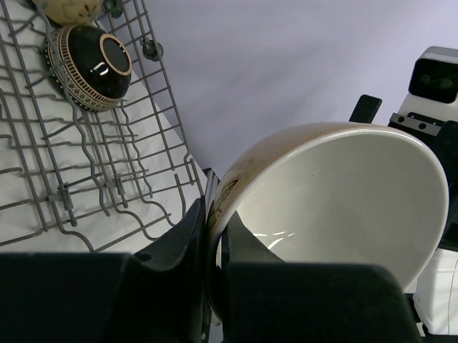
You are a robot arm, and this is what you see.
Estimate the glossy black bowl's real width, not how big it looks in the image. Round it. approximately 0.09 m
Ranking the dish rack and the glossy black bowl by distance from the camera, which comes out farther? the dish rack
